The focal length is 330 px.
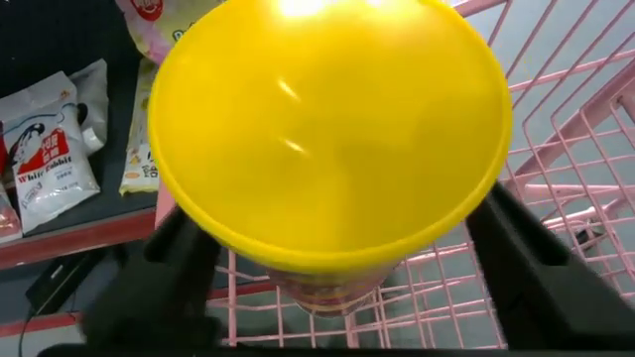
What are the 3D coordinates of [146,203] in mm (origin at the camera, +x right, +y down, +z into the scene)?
(-229, 33, 444)

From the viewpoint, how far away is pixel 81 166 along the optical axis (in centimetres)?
47.4

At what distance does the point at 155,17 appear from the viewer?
318 mm

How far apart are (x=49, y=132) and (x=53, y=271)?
62.8 cm

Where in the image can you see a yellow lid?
(328,129)

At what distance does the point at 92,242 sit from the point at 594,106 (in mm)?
642

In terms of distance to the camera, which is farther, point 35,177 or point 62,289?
point 62,289

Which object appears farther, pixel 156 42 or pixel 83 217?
pixel 83 217

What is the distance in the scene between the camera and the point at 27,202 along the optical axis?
48.2 cm

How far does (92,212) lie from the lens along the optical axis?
0.47 m

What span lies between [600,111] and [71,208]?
653mm

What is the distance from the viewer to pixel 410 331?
2.424 ft

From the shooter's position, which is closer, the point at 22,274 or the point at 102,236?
the point at 102,236

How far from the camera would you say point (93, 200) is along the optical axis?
0.47m

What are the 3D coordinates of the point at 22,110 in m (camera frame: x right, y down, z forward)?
(-0.461, -0.110, 0.515)

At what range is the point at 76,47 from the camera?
1.764 ft

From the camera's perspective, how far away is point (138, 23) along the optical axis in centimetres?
32.8

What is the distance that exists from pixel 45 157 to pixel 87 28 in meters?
0.21
